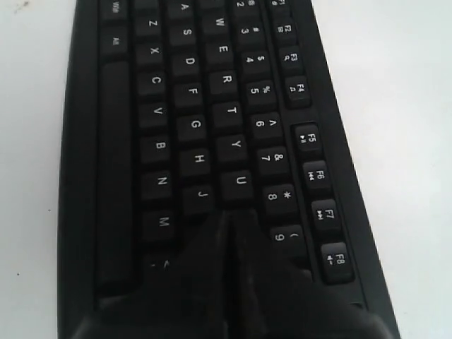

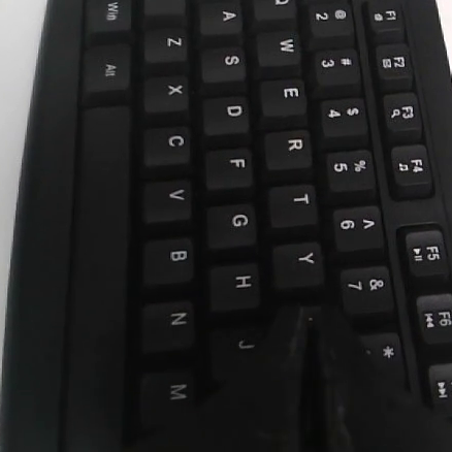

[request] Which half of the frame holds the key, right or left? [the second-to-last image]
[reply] Right.
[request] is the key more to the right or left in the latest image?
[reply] Left.
